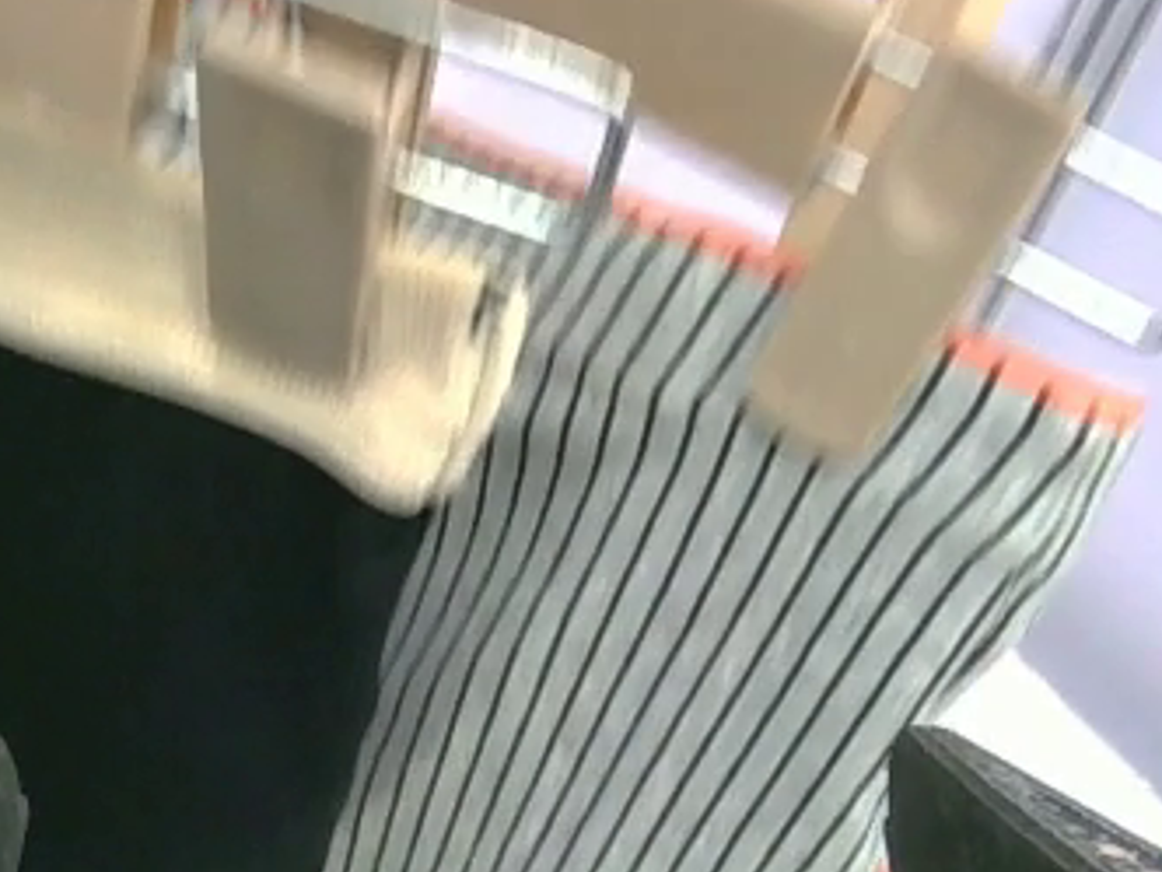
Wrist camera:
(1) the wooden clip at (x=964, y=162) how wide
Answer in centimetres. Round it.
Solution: 2 cm
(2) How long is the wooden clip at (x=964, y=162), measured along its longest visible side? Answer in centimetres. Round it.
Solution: 6 cm
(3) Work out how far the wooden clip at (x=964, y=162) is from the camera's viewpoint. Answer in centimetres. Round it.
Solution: 19 cm
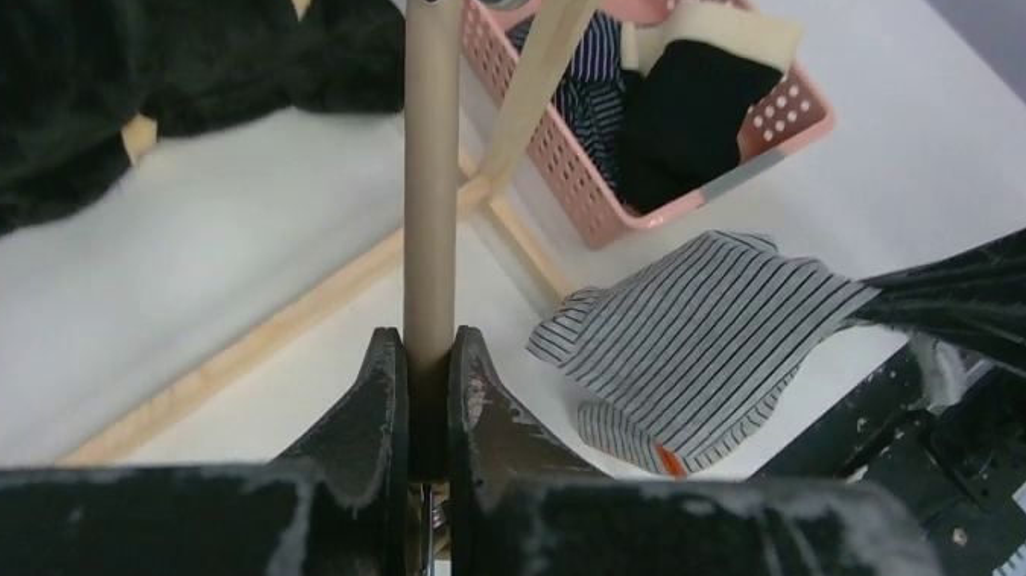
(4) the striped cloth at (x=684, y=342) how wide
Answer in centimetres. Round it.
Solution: 9 cm
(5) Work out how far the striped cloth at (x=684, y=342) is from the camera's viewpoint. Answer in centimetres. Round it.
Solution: 34 cm
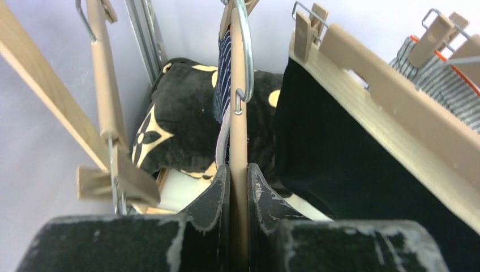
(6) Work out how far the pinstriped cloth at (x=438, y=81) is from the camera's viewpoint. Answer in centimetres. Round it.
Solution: 25 cm
